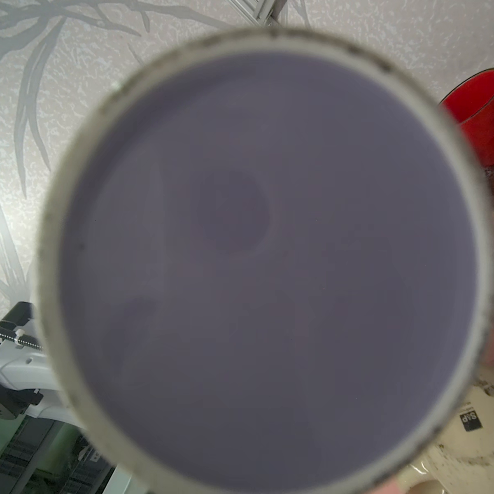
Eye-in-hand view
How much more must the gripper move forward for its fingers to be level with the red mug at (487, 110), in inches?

Something like 12 inches.

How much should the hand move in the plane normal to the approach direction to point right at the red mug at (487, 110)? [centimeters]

The in-plane displacement from the gripper axis to the red mug at (487, 110) amounts to 30 centimeters to the right and 8 centimeters up.

